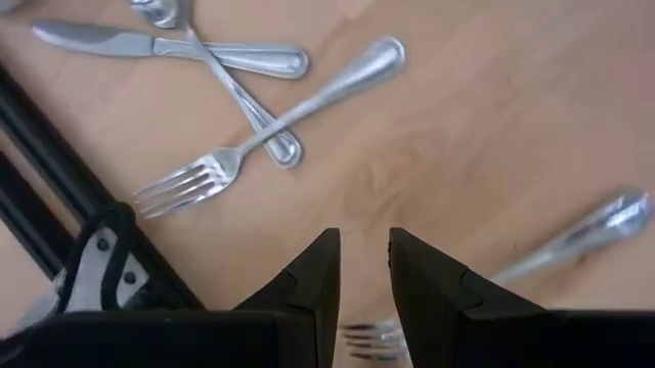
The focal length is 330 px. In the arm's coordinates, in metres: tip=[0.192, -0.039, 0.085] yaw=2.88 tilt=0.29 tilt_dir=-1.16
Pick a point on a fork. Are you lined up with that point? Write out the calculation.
Fork: at (268, 129)
Going straight down, the gripper lands at: (376, 198)
Gap right in the image ~ -0.071 m
Gap up in the image ~ 0.043 m
Image right, in the arm's axes = (cos(yaw), sin(yaw)) = (cos(2.88), sin(2.88)) = (-0.966, 0.259)
Image up, in the arm's axes = (-sin(yaw), cos(yaw)) = (-0.259, -0.966)
Move = gap right * image right + gap up * image up = -0.071 * (-0.966, 0.259) + 0.043 * (-0.259, -0.966) = (0.057, -0.060) m
Target = tip + move = (0.192, -0.039) + (0.057, -0.060) = (0.249, -0.099) m
Distance to move = sqrt(0.057**2 + (-0.060)**2) = 0.083 m
Lined up (within 0.02 m)? 0.083 >= 0.02, so no
